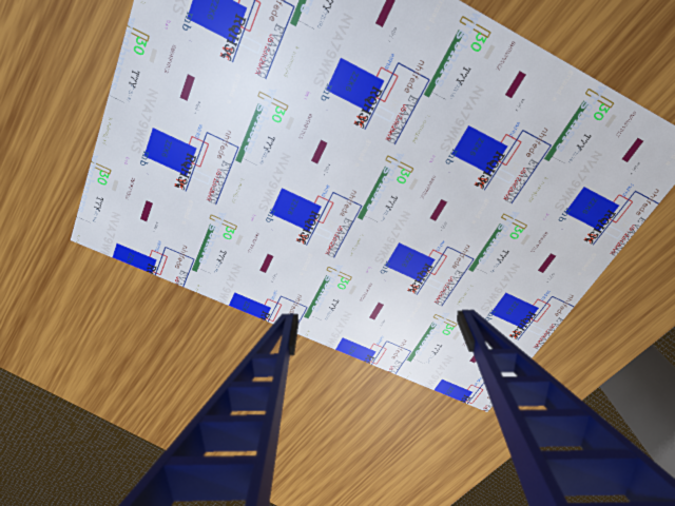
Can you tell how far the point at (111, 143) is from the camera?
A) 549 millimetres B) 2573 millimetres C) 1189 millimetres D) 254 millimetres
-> D) 254 millimetres
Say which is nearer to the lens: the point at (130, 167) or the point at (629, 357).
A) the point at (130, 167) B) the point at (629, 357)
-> A) the point at (130, 167)
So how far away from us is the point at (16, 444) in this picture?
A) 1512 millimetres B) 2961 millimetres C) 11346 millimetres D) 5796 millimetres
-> A) 1512 millimetres
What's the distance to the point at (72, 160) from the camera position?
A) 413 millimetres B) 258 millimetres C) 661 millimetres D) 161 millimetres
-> B) 258 millimetres
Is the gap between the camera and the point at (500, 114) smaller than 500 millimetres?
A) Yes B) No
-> A) Yes
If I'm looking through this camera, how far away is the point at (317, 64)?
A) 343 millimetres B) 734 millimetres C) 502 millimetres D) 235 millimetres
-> D) 235 millimetres
